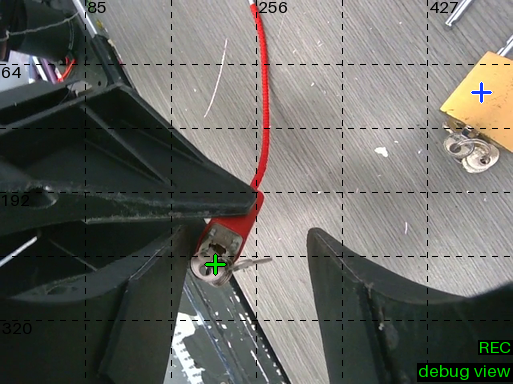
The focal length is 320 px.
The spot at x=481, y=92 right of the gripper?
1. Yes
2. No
1.
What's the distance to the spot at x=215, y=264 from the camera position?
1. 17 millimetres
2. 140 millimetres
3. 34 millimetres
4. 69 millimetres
2.
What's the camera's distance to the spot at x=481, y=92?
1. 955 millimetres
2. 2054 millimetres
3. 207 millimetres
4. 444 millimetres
3.
